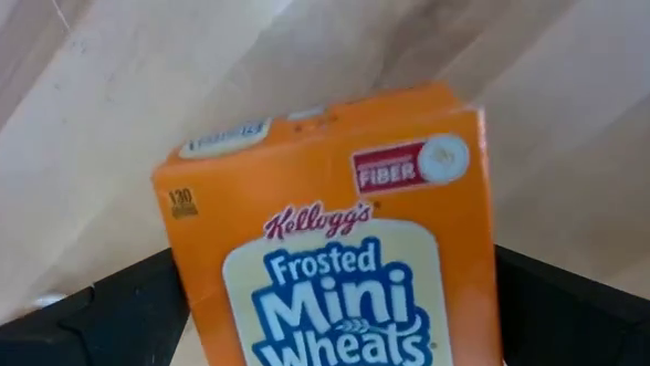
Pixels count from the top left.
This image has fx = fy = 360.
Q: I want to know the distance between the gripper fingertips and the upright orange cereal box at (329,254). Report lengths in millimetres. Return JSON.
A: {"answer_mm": 28}
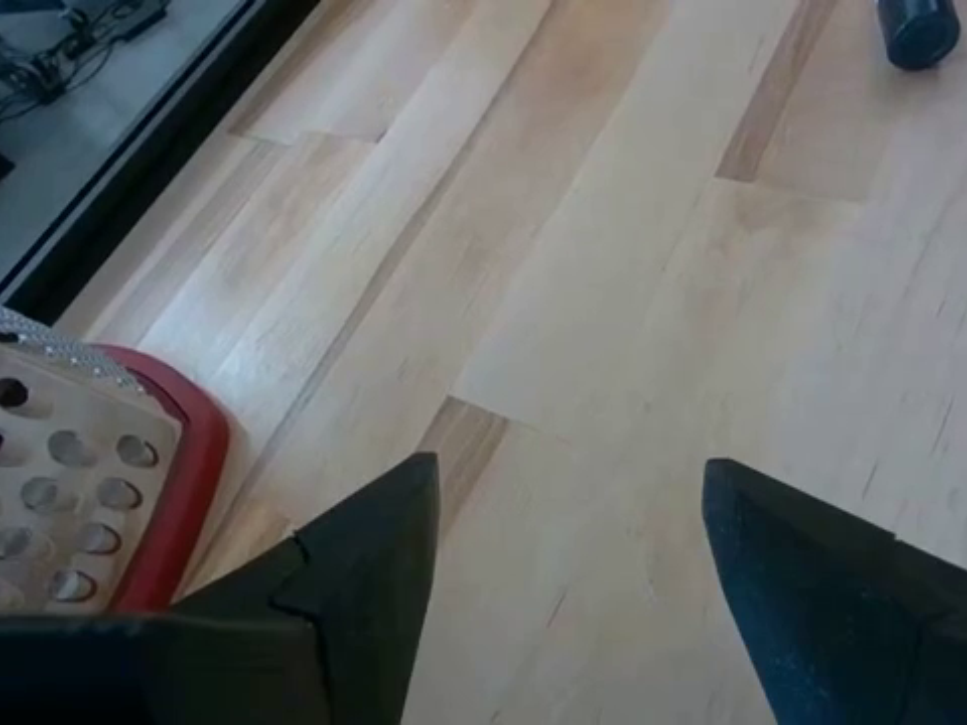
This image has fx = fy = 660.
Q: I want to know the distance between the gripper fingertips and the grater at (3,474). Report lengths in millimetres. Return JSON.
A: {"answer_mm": 138}
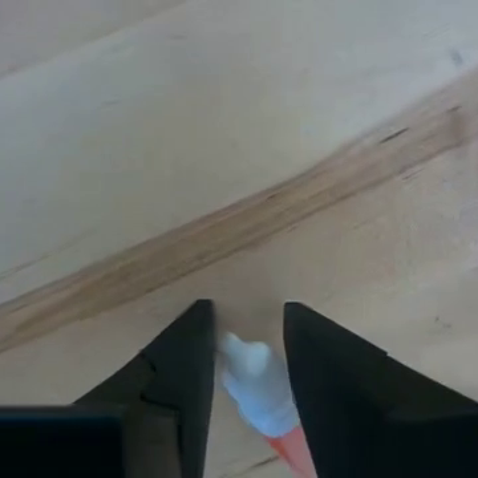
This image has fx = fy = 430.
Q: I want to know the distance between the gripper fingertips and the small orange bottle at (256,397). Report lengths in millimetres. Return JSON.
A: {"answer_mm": 19}
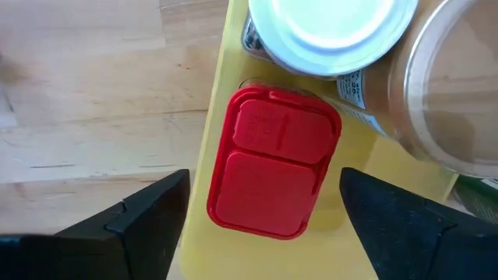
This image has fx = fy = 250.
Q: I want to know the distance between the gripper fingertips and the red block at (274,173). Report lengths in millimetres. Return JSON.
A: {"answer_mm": 4}
